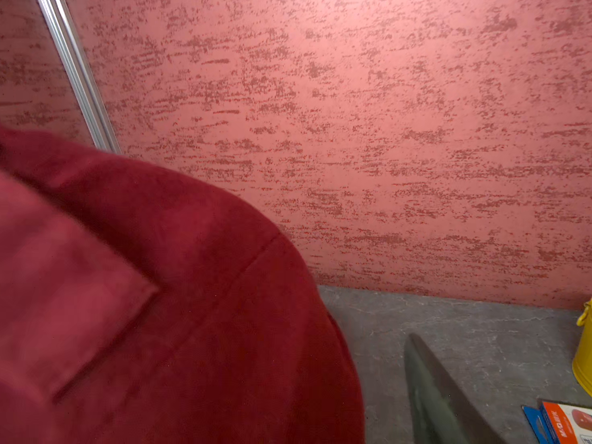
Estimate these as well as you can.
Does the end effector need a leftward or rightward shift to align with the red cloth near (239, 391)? Left.
